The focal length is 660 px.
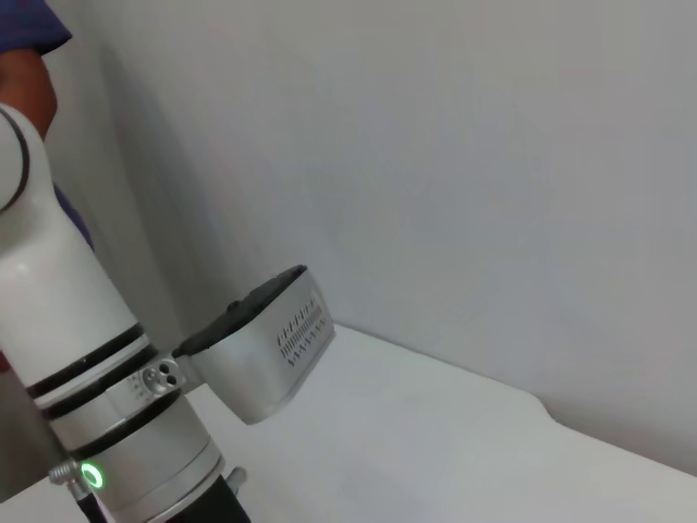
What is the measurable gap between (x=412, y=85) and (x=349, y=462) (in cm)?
34.2

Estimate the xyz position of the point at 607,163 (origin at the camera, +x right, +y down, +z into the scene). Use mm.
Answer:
(173, -68, 457)

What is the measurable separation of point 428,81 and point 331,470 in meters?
0.353

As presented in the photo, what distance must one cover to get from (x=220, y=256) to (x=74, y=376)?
0.763 meters

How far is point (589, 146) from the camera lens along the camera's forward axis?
1.517 ft

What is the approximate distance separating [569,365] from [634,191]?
0.590 feet

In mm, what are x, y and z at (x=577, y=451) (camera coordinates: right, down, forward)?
(177, 151, 532)

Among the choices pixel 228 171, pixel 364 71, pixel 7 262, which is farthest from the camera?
pixel 228 171

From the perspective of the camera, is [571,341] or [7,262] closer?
[7,262]

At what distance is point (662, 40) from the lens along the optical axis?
15.74 inches

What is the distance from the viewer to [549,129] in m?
0.482

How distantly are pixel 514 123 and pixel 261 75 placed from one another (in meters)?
0.356

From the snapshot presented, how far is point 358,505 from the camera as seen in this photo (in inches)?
21.55

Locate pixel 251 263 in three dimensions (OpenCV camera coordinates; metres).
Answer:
(-0.160, 0.000, 1.006)

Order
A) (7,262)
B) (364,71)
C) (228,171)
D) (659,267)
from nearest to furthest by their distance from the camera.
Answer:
(7,262)
(659,267)
(364,71)
(228,171)

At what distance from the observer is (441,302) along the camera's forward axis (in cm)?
67.0

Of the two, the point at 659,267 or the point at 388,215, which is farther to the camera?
the point at 388,215

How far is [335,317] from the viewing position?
865mm

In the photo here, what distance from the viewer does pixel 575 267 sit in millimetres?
515

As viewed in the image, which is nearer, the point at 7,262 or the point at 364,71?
the point at 7,262

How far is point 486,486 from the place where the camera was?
525mm

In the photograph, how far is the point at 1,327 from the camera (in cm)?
33.5

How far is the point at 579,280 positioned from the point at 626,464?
0.469 ft
